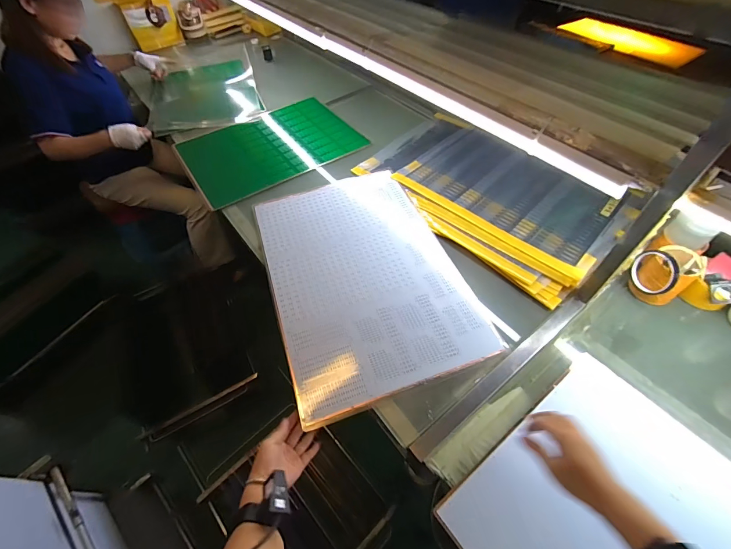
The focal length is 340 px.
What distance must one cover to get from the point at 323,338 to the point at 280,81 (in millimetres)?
1316

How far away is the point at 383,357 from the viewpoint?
2.243 ft

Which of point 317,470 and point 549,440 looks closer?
point 549,440

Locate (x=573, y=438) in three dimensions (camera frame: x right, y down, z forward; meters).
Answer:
(0.274, 0.215, 0.448)

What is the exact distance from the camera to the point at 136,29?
1.606 meters

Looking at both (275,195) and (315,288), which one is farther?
(275,195)

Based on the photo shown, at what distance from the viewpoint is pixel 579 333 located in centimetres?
72.0

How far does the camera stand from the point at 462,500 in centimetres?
51.9

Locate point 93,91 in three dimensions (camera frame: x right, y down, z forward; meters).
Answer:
(-0.953, -0.641, 1.194)

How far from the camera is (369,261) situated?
82.7cm

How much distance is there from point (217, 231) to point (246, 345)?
0.576m

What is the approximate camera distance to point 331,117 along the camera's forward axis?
1.207 metres

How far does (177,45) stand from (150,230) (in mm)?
966

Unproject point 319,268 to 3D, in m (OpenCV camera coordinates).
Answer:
(-0.110, -0.015, 0.822)

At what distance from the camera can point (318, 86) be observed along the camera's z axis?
1.507 m

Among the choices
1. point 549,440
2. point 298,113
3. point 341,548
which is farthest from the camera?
point 298,113

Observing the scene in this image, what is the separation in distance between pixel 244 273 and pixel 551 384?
1.425 metres

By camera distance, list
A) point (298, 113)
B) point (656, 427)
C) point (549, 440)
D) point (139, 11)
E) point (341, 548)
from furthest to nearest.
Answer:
point (139, 11)
point (298, 113)
point (341, 548)
point (656, 427)
point (549, 440)

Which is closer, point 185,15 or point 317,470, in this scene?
point 317,470

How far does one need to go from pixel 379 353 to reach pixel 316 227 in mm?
394

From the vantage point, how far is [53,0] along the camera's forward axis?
40.32 inches

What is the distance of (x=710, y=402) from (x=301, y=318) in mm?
1011

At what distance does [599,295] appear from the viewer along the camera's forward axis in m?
0.732
